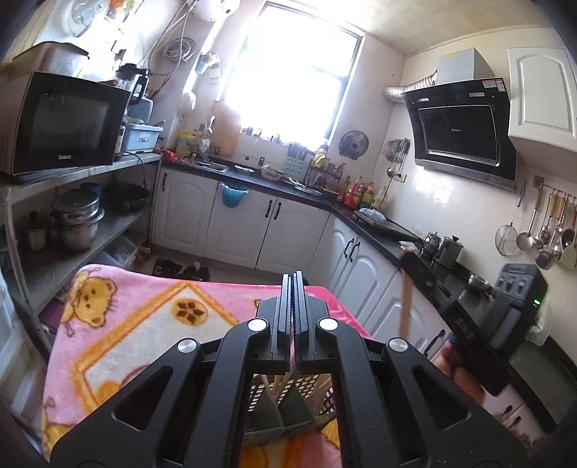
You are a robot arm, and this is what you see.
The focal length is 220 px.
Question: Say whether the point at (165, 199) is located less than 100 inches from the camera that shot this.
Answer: yes

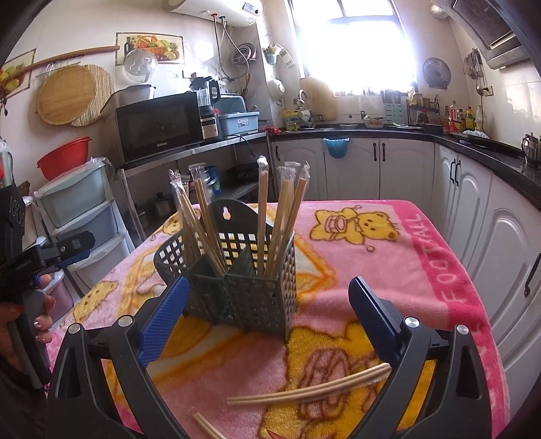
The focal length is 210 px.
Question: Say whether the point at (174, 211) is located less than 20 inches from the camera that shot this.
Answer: no

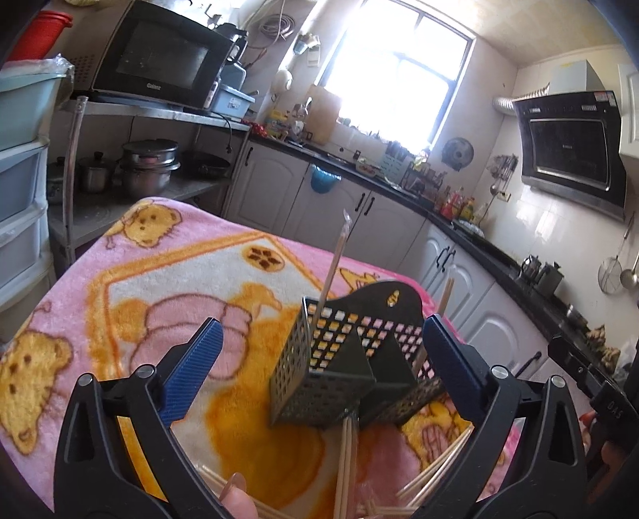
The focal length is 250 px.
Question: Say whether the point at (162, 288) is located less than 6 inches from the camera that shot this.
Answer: no

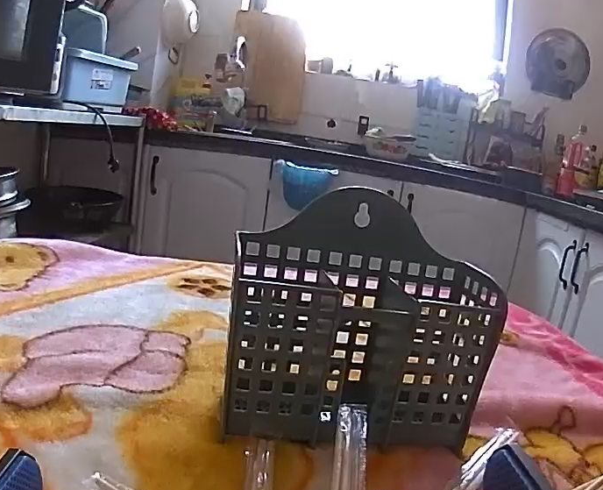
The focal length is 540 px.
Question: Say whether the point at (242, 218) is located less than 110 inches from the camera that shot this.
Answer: yes

